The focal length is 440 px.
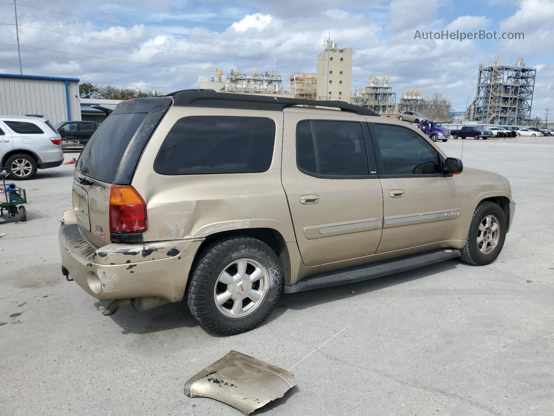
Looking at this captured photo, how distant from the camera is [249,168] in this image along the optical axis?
11.8 ft

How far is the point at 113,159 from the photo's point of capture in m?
3.38

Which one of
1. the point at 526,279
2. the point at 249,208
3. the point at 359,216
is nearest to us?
the point at 249,208

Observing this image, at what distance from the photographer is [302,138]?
392cm

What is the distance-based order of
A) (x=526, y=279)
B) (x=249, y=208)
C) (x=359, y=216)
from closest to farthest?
1. (x=249, y=208)
2. (x=359, y=216)
3. (x=526, y=279)

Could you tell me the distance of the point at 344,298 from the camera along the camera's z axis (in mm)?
4418

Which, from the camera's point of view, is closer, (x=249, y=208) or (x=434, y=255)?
(x=249, y=208)

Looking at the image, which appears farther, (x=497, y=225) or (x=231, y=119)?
(x=497, y=225)

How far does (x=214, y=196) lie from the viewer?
3338 mm

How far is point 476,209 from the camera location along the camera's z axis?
16.9ft

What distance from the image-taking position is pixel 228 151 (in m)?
3.54

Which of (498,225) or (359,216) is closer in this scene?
(359,216)

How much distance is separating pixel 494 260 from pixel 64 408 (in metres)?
4.98

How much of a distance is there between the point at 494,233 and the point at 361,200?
7.66 ft

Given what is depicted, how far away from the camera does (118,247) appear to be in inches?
123

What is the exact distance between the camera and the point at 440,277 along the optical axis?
5.03m

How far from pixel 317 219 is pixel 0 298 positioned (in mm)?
3181

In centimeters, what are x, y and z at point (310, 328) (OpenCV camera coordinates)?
(28, 102, 377)

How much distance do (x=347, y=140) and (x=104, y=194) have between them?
87.9 inches

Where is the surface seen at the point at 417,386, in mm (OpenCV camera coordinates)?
(922, 1175, 2924)

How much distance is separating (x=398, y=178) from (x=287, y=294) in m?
1.63

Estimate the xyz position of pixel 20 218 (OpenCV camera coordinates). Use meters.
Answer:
(-4.36, 0.17, 7.55)

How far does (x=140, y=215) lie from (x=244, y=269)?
0.93 metres
